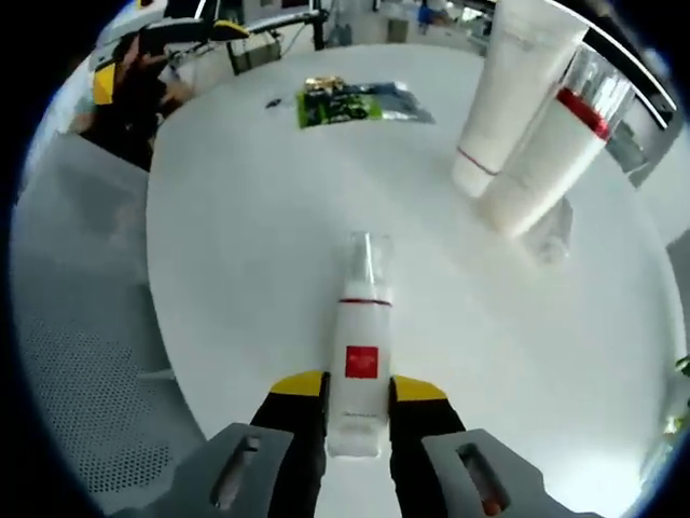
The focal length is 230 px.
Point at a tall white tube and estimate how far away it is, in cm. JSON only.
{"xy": [360, 366], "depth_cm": 9.5}
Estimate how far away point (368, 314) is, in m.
0.104
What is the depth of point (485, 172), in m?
0.149
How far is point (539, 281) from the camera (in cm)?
14.6
